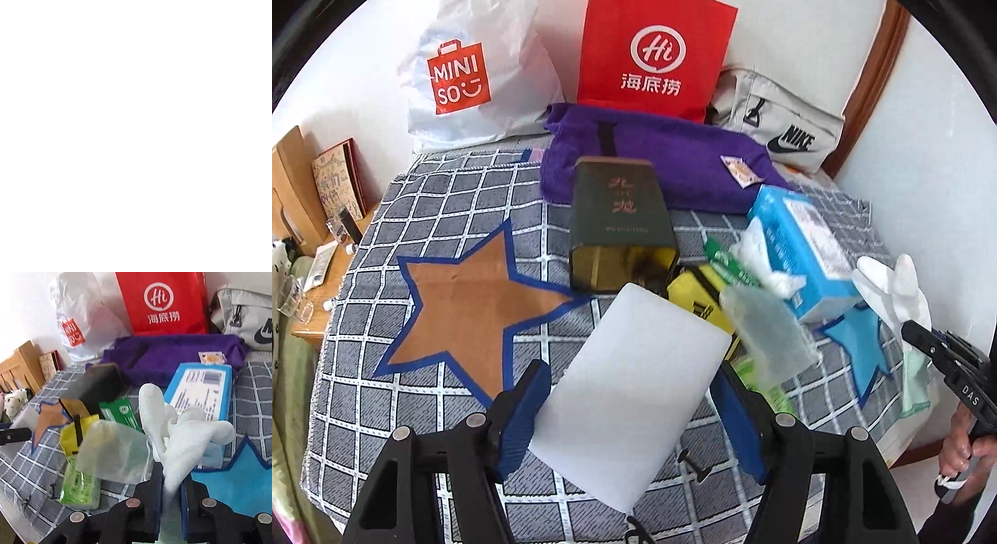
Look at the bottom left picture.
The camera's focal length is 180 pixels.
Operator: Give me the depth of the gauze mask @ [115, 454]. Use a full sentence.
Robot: Seen from the camera, the gauze mask @ [115, 454] lies at a depth of 24 cm.
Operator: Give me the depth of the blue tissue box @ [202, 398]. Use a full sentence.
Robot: Seen from the camera, the blue tissue box @ [202, 398] lies at a depth of 21 cm.
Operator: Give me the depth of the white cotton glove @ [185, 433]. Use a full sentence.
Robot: Seen from the camera, the white cotton glove @ [185, 433] lies at a depth of 11 cm.
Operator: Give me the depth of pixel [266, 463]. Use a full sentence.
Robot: Seen from the camera, pixel [266, 463] lies at a depth of 17 cm.
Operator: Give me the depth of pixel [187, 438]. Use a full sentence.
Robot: Seen from the camera, pixel [187, 438] lies at a depth of 11 cm.
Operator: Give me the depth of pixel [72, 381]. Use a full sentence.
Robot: Seen from the camera, pixel [72, 381] lies at a depth of 52 cm.
